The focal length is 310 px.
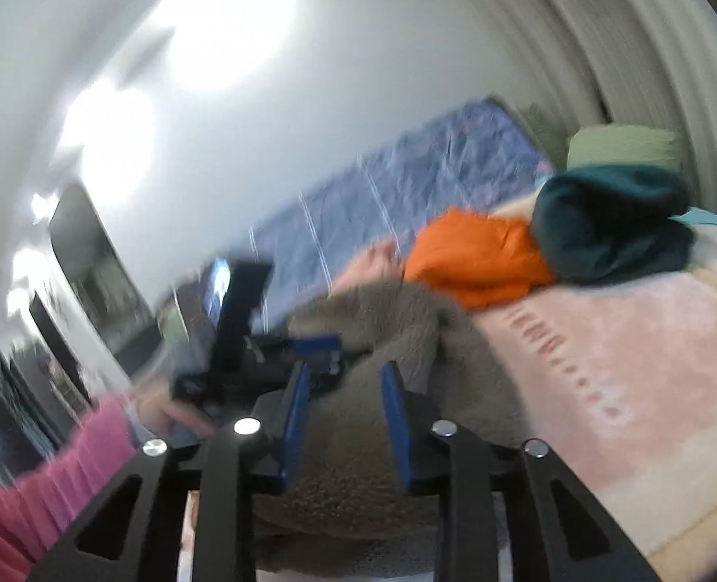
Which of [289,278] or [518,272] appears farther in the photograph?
[289,278]

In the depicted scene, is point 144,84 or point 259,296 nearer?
point 259,296

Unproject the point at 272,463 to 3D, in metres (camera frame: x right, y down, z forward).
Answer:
(-0.021, 0.044, 0.068)

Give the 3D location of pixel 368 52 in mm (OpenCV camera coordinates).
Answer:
(63, -1155, 1185)

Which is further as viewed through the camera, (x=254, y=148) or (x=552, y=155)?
(x=254, y=148)

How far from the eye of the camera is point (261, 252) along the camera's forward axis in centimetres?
142.8

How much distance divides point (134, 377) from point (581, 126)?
4227 mm

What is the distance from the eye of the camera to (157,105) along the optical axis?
55.19 inches

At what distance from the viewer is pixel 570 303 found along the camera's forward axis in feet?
1.039

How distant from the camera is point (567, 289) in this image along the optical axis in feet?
1.130

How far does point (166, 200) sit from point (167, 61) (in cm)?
96.2

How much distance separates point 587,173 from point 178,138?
76.43 inches

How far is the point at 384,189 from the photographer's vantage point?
123.2 cm

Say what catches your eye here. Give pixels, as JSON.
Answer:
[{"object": "pink sleeve", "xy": [66, 490]}]

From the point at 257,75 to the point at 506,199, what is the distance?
1.358 metres

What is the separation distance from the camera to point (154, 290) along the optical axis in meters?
1.874

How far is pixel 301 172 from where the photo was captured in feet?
4.681

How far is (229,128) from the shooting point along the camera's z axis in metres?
1.404
